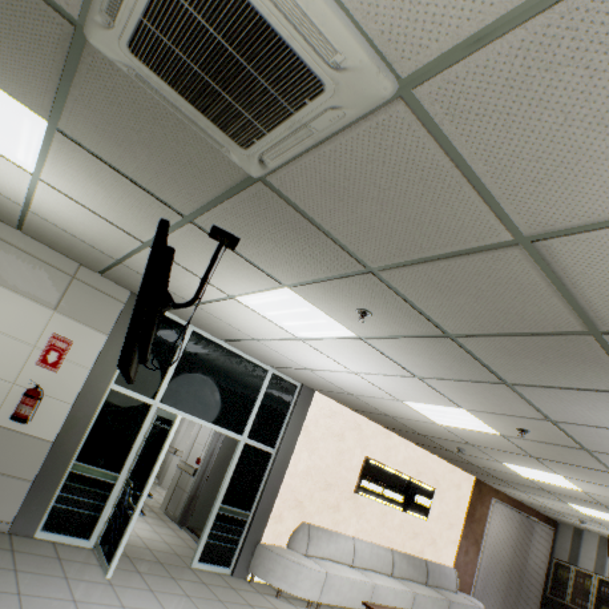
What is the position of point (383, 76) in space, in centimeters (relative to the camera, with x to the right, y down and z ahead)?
(28, -81, 163)

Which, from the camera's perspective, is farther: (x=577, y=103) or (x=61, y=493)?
(x=61, y=493)

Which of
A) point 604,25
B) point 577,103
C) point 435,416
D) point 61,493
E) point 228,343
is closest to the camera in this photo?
point 604,25

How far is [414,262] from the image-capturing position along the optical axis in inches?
107

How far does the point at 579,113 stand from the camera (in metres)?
1.52

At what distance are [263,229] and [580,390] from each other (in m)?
2.87

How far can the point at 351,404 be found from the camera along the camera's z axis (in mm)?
7636

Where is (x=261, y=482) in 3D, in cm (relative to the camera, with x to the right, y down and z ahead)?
(-74, 301, 689)

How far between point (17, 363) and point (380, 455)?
6.65 metres

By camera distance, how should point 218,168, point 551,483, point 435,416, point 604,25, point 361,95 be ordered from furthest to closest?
1. point 551,483
2. point 435,416
3. point 218,168
4. point 361,95
5. point 604,25

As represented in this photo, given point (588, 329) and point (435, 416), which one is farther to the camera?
point (435, 416)

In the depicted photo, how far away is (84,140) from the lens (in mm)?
2754

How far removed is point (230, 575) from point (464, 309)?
5.90 m

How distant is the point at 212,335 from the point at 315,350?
6.77 ft

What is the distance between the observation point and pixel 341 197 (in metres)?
2.36

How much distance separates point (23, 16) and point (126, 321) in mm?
4230

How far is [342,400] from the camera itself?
25.0ft

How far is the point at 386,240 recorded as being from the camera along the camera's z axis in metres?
2.57

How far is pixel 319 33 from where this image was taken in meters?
1.53

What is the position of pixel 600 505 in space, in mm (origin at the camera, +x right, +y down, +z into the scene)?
(5599, 3850, 7967)

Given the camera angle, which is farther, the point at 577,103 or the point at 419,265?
the point at 419,265

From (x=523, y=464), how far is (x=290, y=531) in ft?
13.4

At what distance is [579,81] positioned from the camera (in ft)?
4.71
